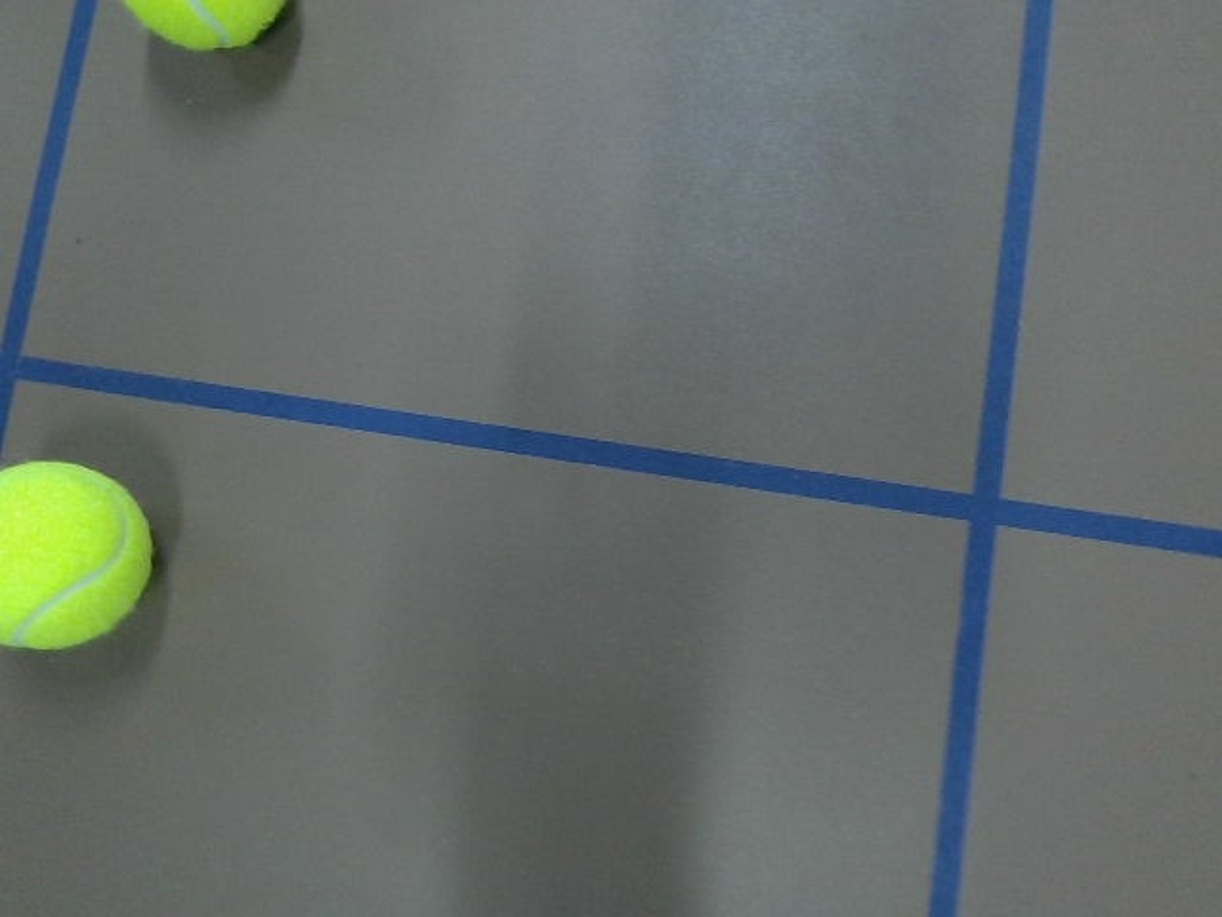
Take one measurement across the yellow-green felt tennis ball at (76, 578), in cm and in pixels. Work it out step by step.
Physical size ≈ 6.4 cm
Edges: (76, 465), (76, 642)
Apparent size = 642 - 465 = 177 px
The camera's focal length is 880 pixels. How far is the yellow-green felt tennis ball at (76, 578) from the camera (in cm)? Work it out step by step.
Depth = focal length * physical size / apparent size = 880 * 6.4 / 177 = 31.8 cm
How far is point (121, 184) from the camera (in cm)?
37.4
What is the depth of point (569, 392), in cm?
34.9
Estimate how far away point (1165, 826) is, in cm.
31.6
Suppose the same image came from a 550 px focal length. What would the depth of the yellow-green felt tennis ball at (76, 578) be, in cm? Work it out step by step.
Depth = focal length * physical size / apparent size = 550 * 6.4 / 177 = 19.9 cm
